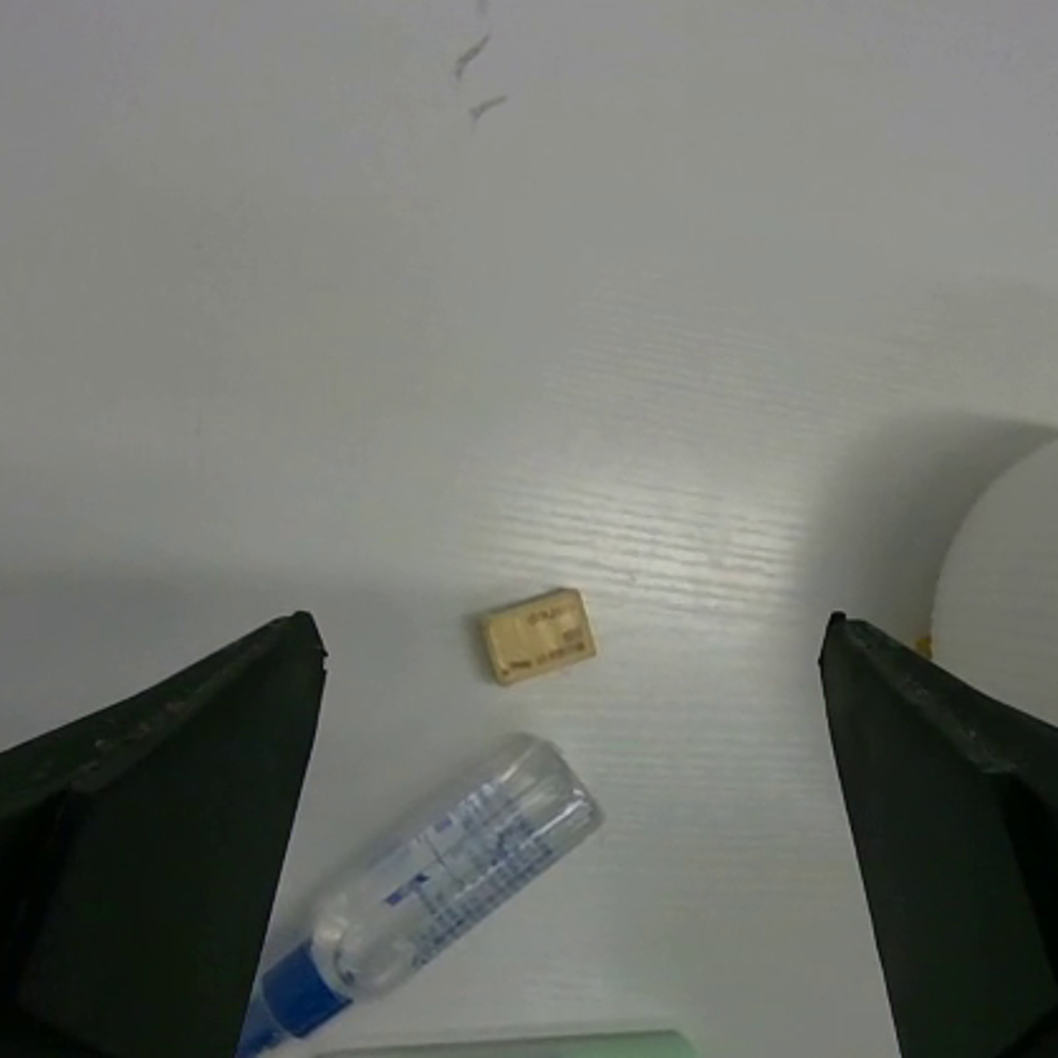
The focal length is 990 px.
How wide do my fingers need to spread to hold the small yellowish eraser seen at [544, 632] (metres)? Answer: About 0.022 m.
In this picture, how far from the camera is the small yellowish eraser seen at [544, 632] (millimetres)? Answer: About 308 mm.
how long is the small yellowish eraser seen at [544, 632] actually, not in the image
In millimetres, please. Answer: About 32 mm.
